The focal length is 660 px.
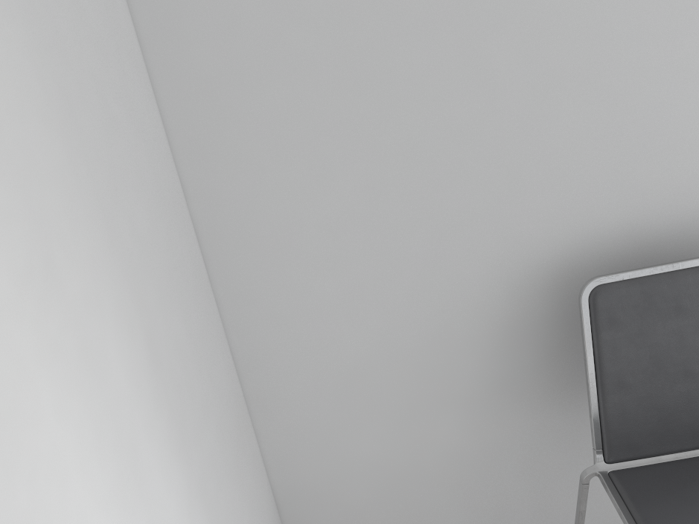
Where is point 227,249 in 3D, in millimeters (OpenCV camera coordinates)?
(-241, -24, 1303)

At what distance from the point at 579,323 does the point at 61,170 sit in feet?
3.46

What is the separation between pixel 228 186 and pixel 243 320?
0.93ft

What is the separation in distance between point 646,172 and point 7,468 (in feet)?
3.84

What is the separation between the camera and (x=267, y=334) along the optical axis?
4.51 ft

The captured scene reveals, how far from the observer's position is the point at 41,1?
80 cm

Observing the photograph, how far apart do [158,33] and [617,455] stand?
45.5 inches

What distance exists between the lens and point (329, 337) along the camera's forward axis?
4.53 feet

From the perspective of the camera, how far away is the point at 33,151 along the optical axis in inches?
27.9

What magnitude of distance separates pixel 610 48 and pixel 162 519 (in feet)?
3.49

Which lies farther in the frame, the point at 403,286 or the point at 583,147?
the point at 403,286

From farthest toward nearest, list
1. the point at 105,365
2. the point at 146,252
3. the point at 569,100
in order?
the point at 569,100 > the point at 146,252 > the point at 105,365

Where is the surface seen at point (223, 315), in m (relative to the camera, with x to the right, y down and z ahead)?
(-0.26, 0.11, 1.36)

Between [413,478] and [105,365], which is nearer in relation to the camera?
[105,365]

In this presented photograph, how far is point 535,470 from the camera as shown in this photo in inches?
60.0

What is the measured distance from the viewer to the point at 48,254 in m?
0.70

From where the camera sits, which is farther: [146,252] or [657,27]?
[657,27]

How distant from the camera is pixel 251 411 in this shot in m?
1.44

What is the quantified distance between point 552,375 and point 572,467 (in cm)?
26

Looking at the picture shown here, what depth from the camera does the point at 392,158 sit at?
1246 mm

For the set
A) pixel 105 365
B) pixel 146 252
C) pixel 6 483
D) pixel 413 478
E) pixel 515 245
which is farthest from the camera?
pixel 413 478

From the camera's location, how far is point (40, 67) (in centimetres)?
76

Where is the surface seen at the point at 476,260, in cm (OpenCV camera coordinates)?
(26, 0, 133)
